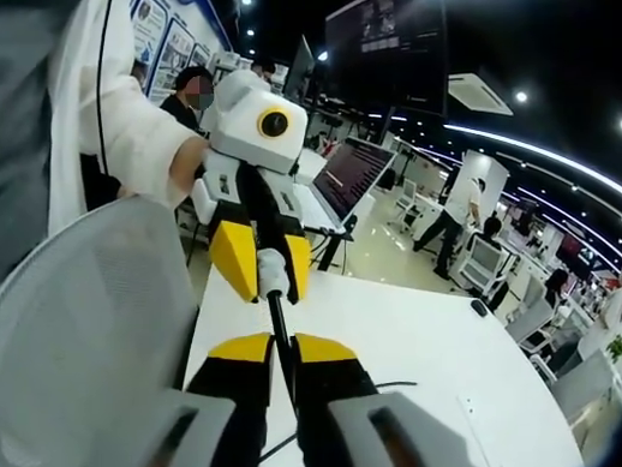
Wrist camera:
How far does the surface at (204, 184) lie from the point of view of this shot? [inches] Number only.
6
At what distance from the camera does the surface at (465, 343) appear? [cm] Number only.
64
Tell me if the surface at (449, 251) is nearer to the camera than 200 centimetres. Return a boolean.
false
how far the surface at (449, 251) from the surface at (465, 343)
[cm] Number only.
310
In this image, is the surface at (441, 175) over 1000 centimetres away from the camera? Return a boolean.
false
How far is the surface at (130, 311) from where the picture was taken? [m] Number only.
0.24
